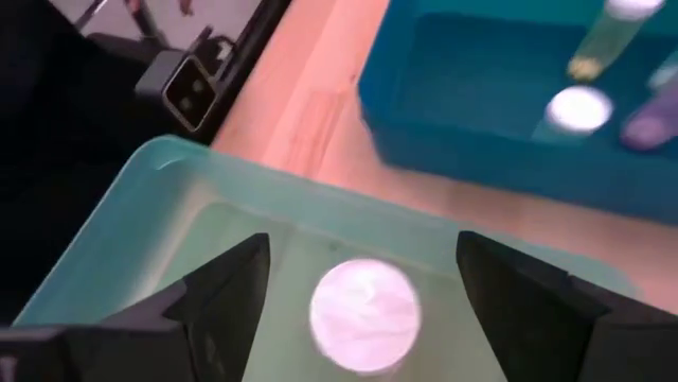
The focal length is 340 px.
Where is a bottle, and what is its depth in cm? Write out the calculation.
Position in the image: (612, 41)
Opposite edges: (597, 20), (626, 45)
Apparent size = √((626 - 597)² + (45 - 20)²) = 38 px
Physical size ≈ 2.7 cm
Depth = focal length × physical size / apparent size = 340 × 2.7 / 38 = 24.2 cm
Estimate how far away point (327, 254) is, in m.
0.232
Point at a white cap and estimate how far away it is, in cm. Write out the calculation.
Position in the image: (580, 106)
Opposite edges: (560, 92), (596, 128)
Apparent size = √((596 - 560)² + (128 - 92)²) = 51 px
Physical size ≈ 2.6 cm
Depth = focal length × physical size / apparent size = 340 × 2.6 / 51 = 17.3 cm
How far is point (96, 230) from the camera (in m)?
0.193
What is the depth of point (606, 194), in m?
0.199
